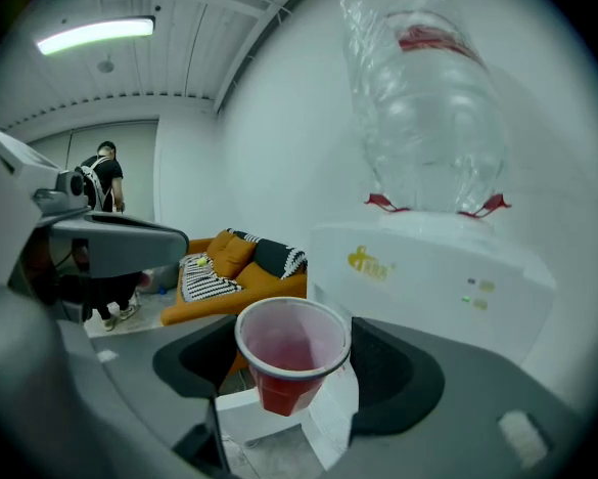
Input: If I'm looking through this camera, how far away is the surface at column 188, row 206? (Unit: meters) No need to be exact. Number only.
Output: 1.97
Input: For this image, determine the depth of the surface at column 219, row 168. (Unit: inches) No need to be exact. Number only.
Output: 82
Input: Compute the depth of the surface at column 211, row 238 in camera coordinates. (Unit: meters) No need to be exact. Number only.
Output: 1.77
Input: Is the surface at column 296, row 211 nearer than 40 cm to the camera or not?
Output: No
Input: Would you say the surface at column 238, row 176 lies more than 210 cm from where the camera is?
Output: No
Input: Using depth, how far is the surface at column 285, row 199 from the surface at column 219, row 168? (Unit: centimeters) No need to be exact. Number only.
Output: 186
